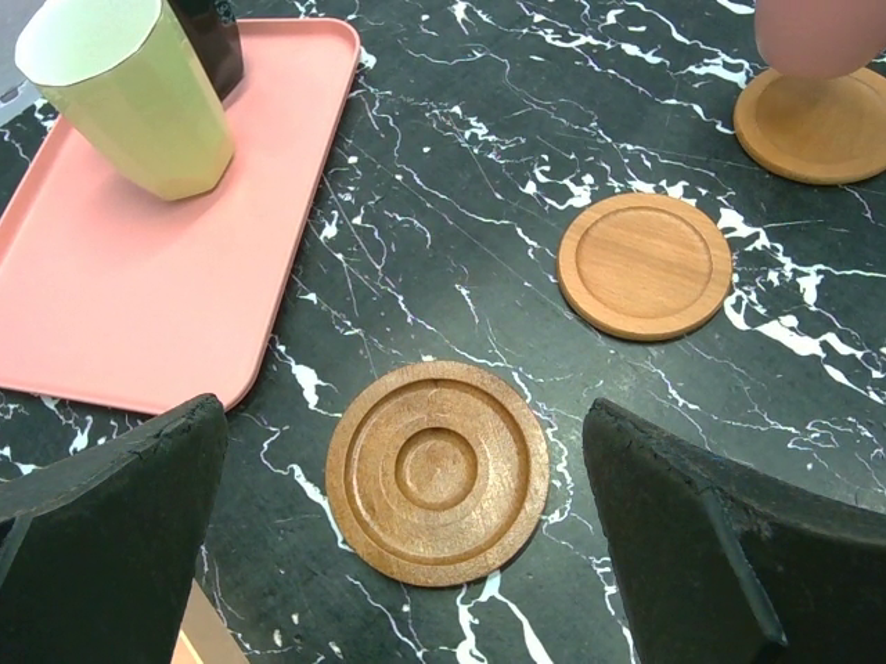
**Seen from the camera, would moving rightward make the gripper's sideways miss of the yellow-green cup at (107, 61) worse?**
yes

**Should the camera swing left or right to bring the yellow-green cup toward the centre of the view?**
left

